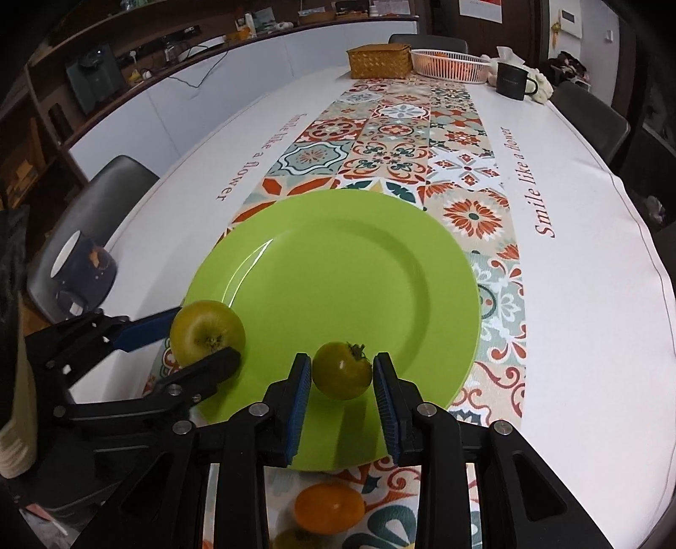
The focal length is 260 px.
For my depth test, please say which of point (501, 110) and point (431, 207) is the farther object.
Point (501, 110).

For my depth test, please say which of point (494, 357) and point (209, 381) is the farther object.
Point (494, 357).

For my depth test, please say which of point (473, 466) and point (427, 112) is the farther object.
Point (427, 112).

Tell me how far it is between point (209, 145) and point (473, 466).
Approximately 638 mm.

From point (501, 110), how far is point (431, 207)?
Approximately 417 mm.

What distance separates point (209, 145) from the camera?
Approximately 438 mm.

